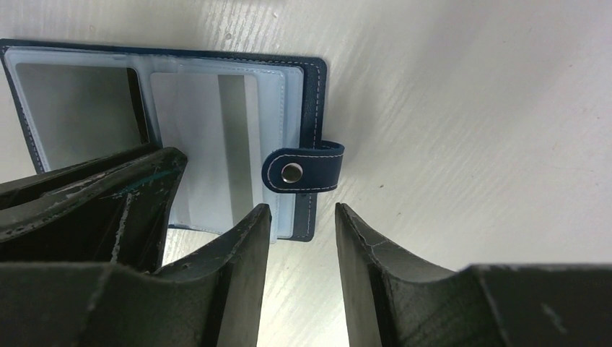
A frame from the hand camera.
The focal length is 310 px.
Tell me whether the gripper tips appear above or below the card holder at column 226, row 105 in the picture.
below
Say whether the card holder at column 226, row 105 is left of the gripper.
yes
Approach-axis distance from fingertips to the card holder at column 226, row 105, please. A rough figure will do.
~2 inches
